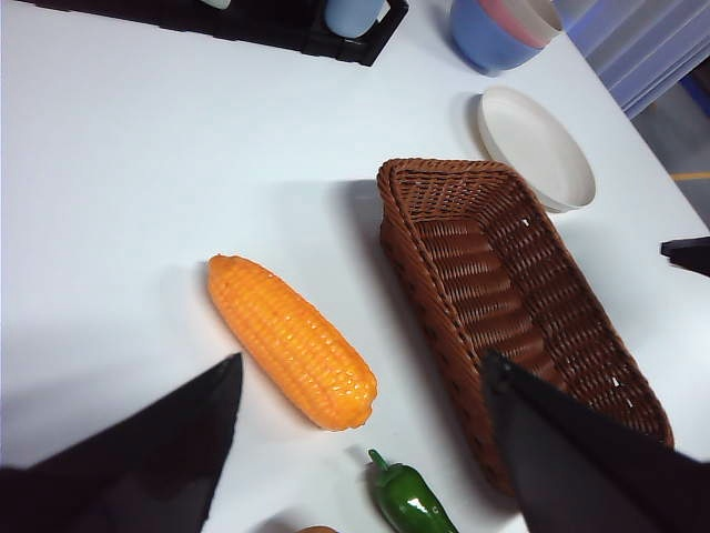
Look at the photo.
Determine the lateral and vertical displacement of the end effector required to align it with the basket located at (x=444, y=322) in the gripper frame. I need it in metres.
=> right: 0.056 m, then down: 0.085 m
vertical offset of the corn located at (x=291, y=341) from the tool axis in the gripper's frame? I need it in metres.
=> down: 0.073 m
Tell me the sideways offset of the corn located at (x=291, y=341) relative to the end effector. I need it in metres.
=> left: 0.042 m
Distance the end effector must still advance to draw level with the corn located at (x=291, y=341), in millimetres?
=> 147 mm
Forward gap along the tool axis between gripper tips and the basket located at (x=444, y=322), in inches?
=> 7.7 in
